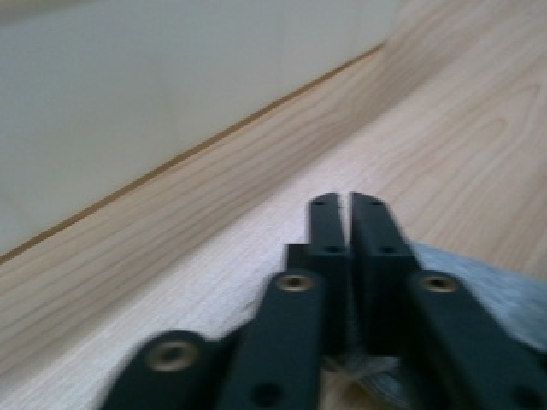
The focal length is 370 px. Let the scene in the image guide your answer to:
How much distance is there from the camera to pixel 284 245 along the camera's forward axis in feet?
0.444

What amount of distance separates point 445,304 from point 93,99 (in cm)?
11.2

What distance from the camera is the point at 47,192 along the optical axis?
0.126 m

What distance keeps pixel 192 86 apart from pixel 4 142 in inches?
2.38

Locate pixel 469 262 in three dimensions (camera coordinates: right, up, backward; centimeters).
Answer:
(6.2, -1.8, -11.2)

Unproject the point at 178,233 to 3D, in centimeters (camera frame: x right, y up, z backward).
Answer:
(-3.4, -1.0, -14.0)

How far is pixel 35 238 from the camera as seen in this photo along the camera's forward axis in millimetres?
138

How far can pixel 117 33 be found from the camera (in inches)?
4.29

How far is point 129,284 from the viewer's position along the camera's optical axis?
0.127 m

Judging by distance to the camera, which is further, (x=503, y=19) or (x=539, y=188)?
(x=503, y=19)

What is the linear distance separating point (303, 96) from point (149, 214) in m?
0.100

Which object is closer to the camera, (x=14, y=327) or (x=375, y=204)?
(x=375, y=204)

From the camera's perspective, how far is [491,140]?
0.565 feet

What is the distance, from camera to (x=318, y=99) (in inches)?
7.61

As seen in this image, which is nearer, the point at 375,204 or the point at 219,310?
the point at 375,204

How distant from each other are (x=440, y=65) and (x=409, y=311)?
19.6cm

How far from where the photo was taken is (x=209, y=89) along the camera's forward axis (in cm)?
14.7
